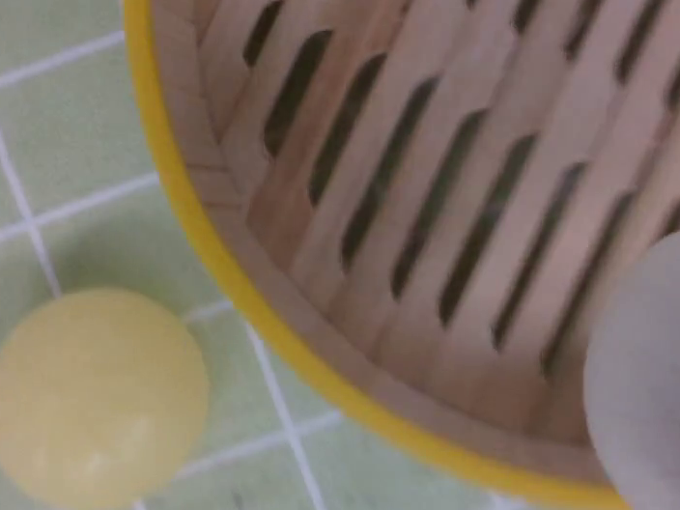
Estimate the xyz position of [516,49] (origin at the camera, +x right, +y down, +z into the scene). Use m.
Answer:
(0.045, -0.052, 0.218)

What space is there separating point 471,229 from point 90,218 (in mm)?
111

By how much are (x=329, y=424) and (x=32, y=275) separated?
0.311ft

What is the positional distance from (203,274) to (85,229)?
1.42 inches

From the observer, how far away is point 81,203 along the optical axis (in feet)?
0.85

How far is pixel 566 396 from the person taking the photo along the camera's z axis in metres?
0.21

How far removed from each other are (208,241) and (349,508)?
0.10 m

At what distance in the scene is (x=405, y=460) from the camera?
0.810 ft

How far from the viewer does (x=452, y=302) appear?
223 mm

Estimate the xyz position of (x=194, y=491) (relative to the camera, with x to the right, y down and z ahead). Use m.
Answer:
(-0.041, 0.067, 0.256)

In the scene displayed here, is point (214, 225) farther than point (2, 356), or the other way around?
point (2, 356)

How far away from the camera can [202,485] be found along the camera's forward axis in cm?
25.6

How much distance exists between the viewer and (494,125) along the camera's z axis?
21.9 cm

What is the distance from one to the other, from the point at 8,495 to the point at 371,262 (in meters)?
0.13

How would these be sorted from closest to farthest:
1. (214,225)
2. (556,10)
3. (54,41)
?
(214,225) → (556,10) → (54,41)

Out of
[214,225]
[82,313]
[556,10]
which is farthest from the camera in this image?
[82,313]

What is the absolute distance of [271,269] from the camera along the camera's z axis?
0.22m

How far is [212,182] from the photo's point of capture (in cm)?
20.9

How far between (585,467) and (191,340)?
110 millimetres

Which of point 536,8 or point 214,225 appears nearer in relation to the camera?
point 214,225

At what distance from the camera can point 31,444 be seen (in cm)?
23.2

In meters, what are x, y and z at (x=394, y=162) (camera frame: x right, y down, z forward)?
(0.014, -0.024, 0.226)

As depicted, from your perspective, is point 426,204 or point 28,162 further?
point 28,162
